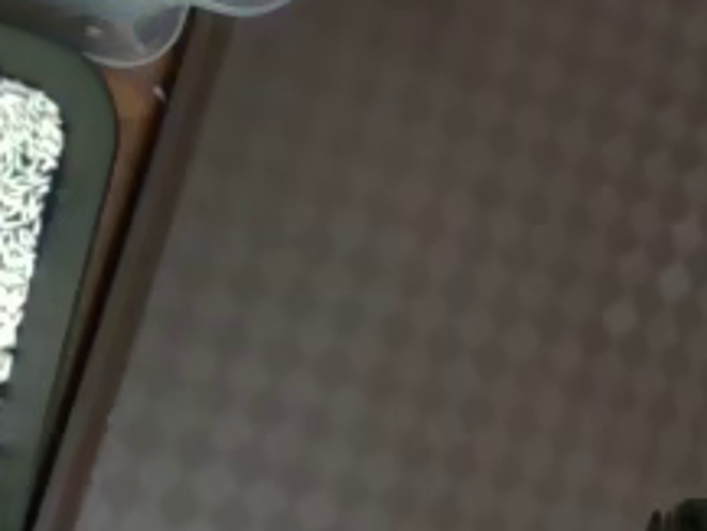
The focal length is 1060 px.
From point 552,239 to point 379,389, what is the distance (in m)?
0.08

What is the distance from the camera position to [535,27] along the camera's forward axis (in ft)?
1.20

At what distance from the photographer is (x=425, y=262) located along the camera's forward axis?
1.162ft

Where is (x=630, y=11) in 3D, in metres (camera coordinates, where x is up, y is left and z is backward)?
(0.089, -0.095, -0.380)

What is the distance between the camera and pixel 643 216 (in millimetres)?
387

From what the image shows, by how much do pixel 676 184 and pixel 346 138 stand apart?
12.6cm

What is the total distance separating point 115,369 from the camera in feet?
1.03

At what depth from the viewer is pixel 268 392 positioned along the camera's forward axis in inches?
13.17

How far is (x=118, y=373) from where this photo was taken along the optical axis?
31.4 cm

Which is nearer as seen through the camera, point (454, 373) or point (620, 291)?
point (454, 373)

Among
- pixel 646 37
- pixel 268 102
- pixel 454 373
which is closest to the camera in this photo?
pixel 268 102

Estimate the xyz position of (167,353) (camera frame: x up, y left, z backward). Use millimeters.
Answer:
(-27, 57, -320)

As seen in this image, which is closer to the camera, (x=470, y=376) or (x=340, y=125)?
(x=340, y=125)

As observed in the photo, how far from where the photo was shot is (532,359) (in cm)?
37.2

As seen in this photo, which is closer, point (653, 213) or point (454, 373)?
point (454, 373)

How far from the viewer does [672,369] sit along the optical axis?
15.58 inches

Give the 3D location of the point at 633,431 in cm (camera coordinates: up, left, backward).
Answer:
(-5.7, -9.5, -39.0)

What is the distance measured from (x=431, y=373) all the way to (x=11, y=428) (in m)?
0.14

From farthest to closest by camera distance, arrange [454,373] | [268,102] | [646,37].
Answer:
[646,37], [454,373], [268,102]

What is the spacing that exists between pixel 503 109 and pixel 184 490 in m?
0.16

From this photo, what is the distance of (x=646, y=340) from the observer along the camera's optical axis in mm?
391

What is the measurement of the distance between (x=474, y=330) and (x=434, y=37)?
0.320 feet

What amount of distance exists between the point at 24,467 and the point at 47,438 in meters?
0.01
